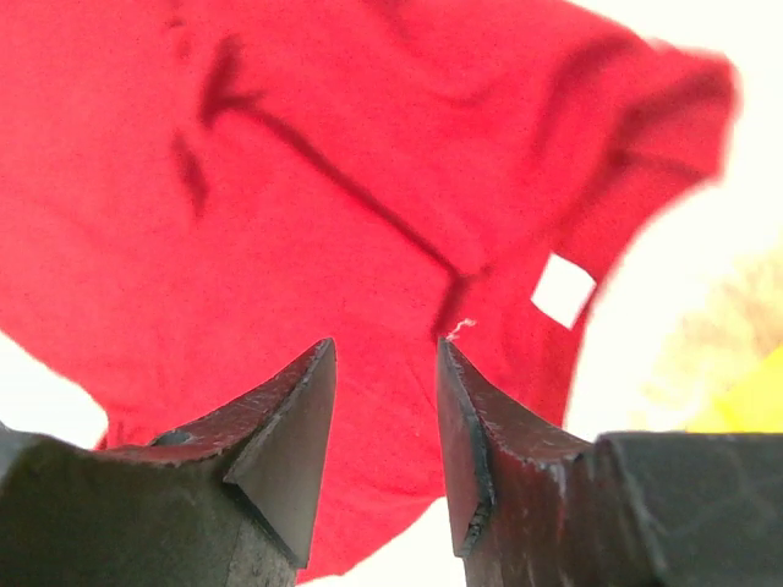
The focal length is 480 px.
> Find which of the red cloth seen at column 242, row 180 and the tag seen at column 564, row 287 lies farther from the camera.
The red cloth is the farther one.
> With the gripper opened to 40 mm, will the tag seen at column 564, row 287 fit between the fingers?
Yes.
